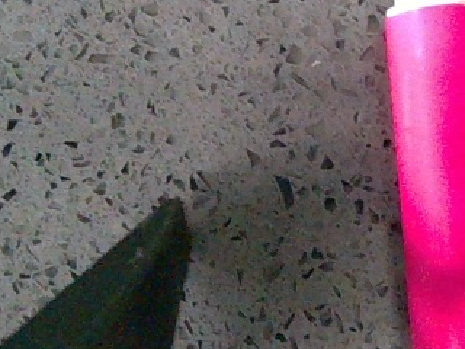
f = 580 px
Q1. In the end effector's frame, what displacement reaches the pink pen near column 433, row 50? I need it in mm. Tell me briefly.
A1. Go 11 mm right, 29 mm up and 7 mm forward.

